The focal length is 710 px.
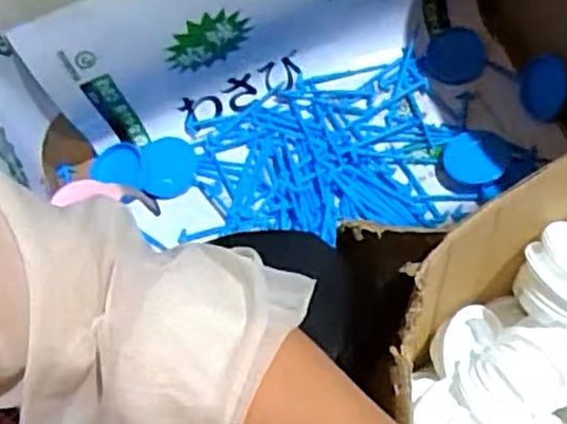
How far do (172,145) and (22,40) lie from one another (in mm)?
222

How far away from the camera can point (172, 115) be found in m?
0.920

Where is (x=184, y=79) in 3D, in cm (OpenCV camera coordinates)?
(-11.3, -15.4, 87.5)

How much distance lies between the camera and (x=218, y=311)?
13.33 inches

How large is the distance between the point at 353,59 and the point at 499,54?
0.200 m

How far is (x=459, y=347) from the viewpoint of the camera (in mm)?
568

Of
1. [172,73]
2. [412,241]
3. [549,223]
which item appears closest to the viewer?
[412,241]

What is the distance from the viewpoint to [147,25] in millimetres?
791

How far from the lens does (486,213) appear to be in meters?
0.457

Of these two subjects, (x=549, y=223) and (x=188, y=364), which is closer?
(x=188, y=364)

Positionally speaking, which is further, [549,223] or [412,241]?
[549,223]

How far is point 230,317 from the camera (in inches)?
13.22

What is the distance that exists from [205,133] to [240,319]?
0.624m

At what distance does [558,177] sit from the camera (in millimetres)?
477

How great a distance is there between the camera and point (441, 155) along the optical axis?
0.888 meters

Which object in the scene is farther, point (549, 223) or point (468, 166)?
point (468, 166)

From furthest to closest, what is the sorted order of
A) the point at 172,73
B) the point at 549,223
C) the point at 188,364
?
1. the point at 172,73
2. the point at 549,223
3. the point at 188,364

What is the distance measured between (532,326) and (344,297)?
16.4 cm

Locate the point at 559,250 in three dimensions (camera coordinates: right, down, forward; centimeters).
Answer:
(21.2, 2.9, 52.3)

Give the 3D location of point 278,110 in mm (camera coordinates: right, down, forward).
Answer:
(-3, -129, 935)

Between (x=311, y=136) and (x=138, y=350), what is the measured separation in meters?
0.614

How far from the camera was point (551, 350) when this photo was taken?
20.36 inches

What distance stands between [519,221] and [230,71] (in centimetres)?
49.6
